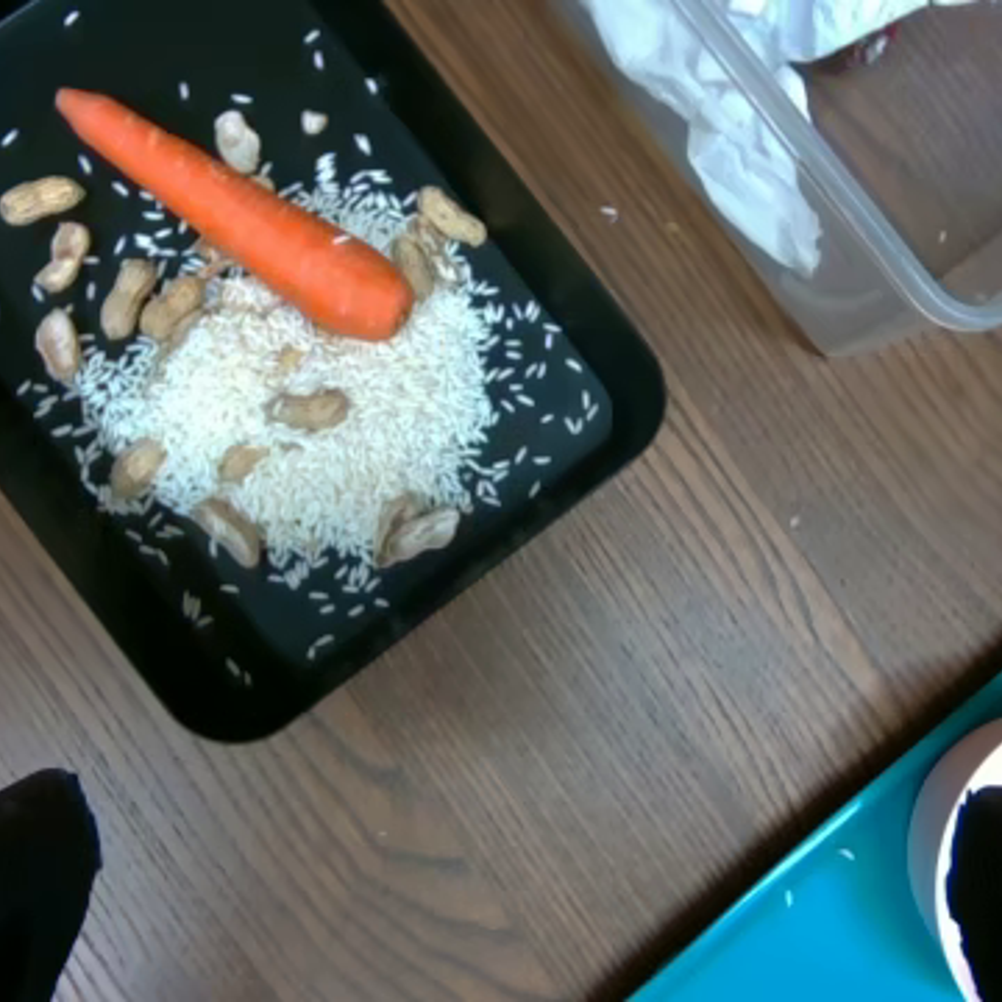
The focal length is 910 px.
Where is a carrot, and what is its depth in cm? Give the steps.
Position in the image: (329, 274)
Edge pixels: (73, 130), (404, 319)
Size in the image = √((404 - 73)² + (319 - 130)²) = 381 px
Real size ≈ 12.8 cm
Distance = focal length × real size / size in the image = 910 × 12.8 / 381 = 30.6 cm
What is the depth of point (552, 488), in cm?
32.1
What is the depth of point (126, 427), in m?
0.308
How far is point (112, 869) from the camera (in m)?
0.307
